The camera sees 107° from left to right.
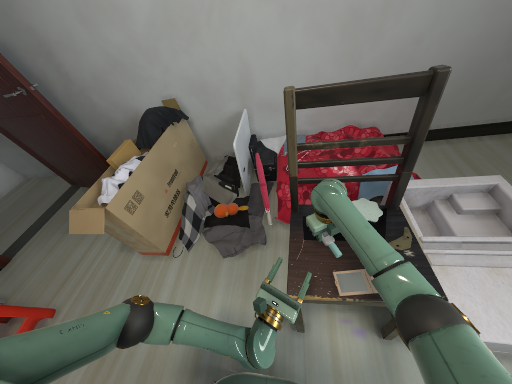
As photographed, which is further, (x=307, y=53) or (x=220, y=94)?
(x=220, y=94)

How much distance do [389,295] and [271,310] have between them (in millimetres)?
270

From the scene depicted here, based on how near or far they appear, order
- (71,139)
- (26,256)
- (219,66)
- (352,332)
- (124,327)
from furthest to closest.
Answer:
(26,256) > (71,139) > (219,66) > (352,332) > (124,327)

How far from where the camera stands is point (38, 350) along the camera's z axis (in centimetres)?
25.3

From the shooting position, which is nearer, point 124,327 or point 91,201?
point 124,327

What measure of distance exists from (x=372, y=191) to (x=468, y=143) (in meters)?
1.000

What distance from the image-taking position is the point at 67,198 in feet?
6.882

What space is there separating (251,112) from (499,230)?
1.572 meters

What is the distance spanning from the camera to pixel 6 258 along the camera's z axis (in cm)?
161.3

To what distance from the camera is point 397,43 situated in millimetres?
1124

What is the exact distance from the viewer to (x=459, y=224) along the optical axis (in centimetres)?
90.4

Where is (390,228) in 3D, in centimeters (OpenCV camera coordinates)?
(49.2, 13.4, 68.9)

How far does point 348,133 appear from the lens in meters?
1.516

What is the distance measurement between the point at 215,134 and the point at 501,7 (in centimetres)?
186.6

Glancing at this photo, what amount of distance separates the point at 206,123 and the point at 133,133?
2.563 ft

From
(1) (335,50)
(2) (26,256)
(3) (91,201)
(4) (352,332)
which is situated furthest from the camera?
(2) (26,256)

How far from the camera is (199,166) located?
5.964 ft

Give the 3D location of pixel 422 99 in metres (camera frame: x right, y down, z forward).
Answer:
(0.437, -0.243, 0.495)

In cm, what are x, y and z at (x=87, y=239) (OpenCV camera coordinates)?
(-144.6, 40.8, 161.6)

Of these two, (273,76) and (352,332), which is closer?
(352,332)

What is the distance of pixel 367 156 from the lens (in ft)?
4.287

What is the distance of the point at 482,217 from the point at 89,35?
2.530 meters

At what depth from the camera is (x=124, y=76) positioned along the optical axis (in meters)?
1.446
